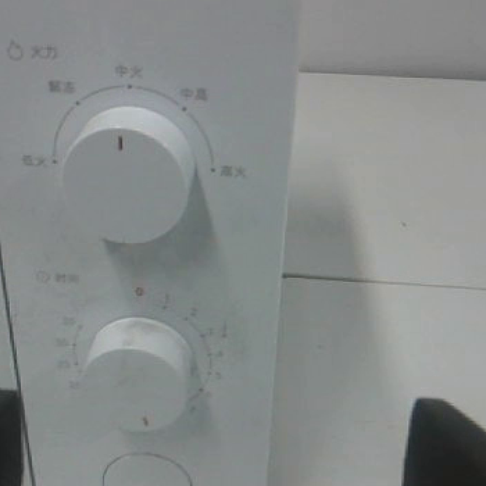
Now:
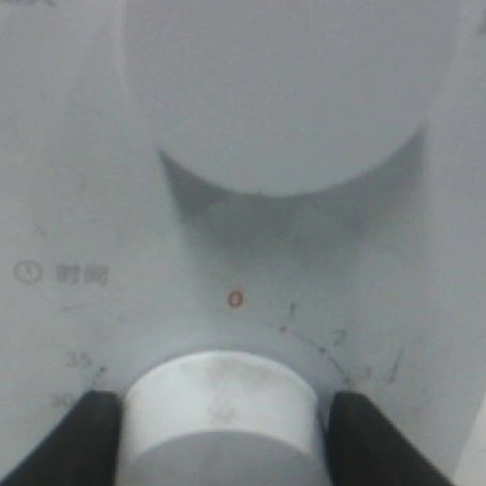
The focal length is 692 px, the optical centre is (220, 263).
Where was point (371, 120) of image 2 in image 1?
[161, 215]
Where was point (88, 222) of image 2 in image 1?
[67, 254]
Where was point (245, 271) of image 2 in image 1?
[141, 278]
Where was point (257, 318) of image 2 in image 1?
[150, 301]
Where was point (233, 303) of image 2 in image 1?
[138, 293]
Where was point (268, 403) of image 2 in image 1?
[151, 341]
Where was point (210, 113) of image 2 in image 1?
[99, 212]
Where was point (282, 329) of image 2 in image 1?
[163, 307]
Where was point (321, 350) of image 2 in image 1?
[185, 318]
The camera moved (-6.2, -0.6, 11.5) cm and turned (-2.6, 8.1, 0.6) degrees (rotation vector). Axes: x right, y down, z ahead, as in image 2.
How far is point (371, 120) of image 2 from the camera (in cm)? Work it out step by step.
Same point in image 1: (161, 215)
Lens distortion: small
Corrected for the turn = (161, 215) rotated by (2.6, -8.1, -0.6) degrees = (59, 183)
Disparity in x = 59 − 371 = -312 px
Pixels from centre = 59 − 220 = -161 px
Depth = (focal length × move right − pixels from centre × move ahead) / disparity = (692 × (-6.2) − (-161) × 11.5) / (-312) = (-4290.4 − (-1851.5)) / (-312) = -2438.9 / (-312) = 7.8 cm
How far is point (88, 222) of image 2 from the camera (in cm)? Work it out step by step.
Same point in image 1: (67, 254)
Lens distortion: small
Corrected for the turn = (67, 254) rotated by (2.6, -8.1, -0.6) degrees = (-40, 224)
Disparity in x = -40 − 88 = -128 px
Pixels from centre = -40 − 220 = -260 px
Depth = (focal length × move right − pixels from centre × move ahead) / disparity = (692 × (-6.2) − (-260) × 11.5) / (-128) = (-4290.4 − (-2990)) / (-128) = -1300.4 / (-128) = 10.2 cm
